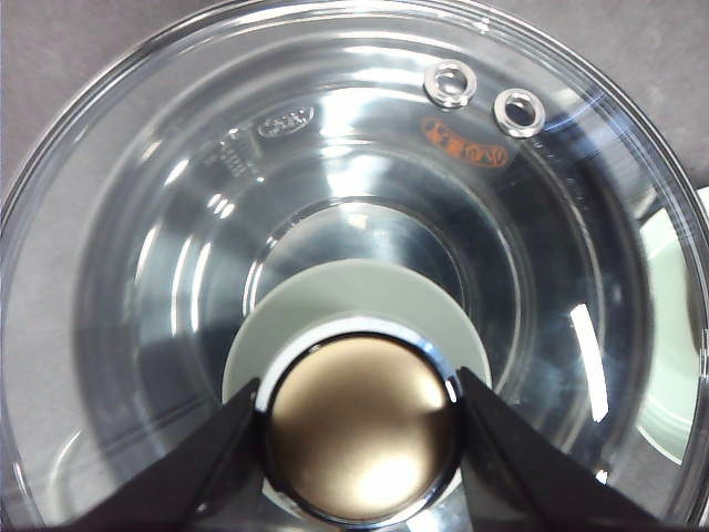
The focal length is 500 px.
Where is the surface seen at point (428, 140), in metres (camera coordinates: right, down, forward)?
(0.029, -0.061, 0.244)

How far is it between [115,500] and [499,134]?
0.612ft

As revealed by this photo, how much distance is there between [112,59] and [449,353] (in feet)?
1.075

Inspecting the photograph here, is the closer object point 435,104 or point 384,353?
point 384,353

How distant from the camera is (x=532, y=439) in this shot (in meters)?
0.085

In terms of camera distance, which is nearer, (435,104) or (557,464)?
(557,464)

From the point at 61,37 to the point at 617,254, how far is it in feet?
1.205

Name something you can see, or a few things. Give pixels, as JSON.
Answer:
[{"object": "glass lid", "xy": [355, 166]}]

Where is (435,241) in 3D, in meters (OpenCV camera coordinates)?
(0.041, -0.015, 0.303)

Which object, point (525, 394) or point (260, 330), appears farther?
point (525, 394)

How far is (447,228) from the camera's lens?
0.300 m

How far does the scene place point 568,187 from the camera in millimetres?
210

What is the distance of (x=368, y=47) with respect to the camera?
0.188 metres

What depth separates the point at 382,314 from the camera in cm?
11.3

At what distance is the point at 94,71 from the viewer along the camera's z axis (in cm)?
34.0

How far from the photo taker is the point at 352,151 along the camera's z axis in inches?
10.55

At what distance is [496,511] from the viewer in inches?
2.76

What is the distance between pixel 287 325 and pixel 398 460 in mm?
52
